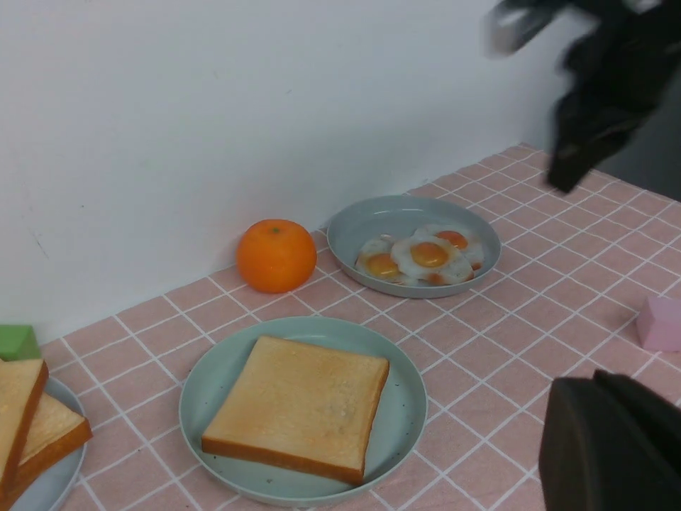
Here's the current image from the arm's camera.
Input: Of the surface at (194, 282) and the surface at (450, 429), which lies nearer to the camera? Tell me briefly.
Output: The surface at (450, 429), it seems.
Input: closer to camera: the surface at (189, 35) or the surface at (477, 134)? Tell me briefly.
Output: The surface at (189, 35) is the nearer one.
Input: How far is the surface at (619, 110) from me, looking through this camera? (in cm) Tell me briefly.
Output: About 42.2 centimetres from the camera.
Input: I want to know how far the surface at (148, 184) is from the camera. (in cm) Tell me briefly.
Output: Somewhere near 56.8 centimetres.
Input: The surface at (246, 136): less than 100 centimetres from camera? (yes/no)
Output: Yes
